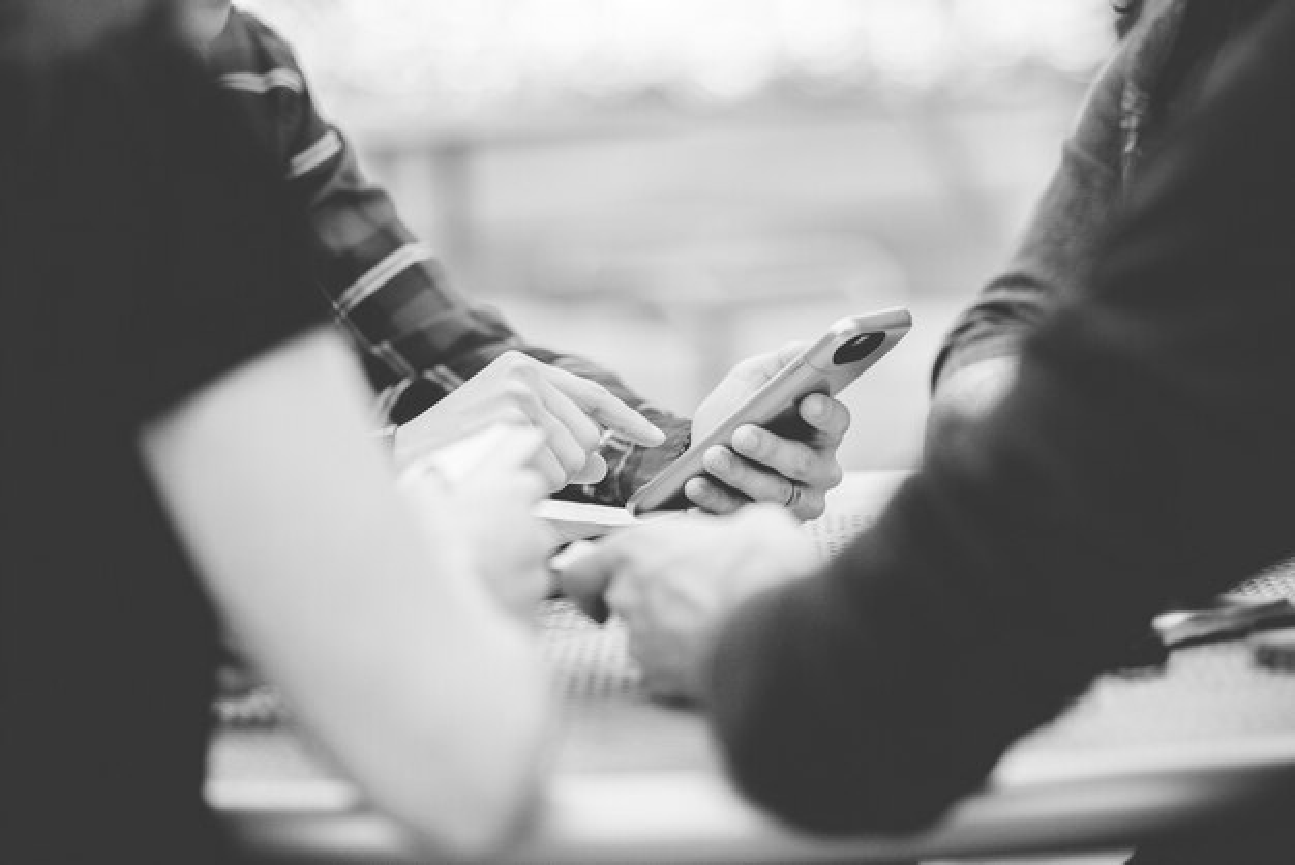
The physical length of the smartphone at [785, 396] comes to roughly 14.5 centimeters.
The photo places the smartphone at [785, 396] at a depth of 94.6 centimeters.
